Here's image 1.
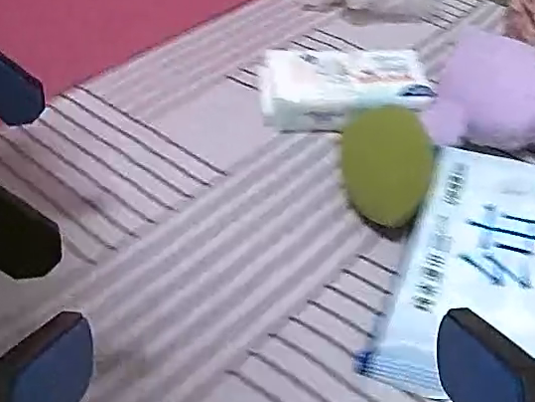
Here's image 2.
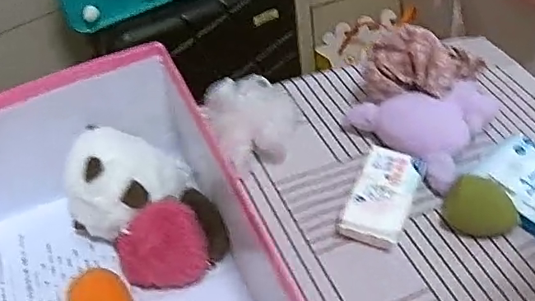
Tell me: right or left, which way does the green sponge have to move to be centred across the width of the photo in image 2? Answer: left
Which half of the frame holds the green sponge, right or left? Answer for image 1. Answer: right
